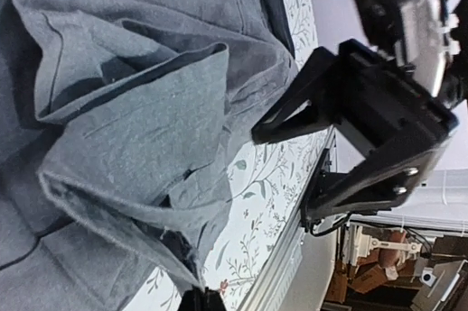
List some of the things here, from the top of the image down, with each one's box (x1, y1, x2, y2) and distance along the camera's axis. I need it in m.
cardboard box: [324, 261, 348, 303]; 3.799 m
cardboard box: [350, 264, 388, 294]; 3.603 m

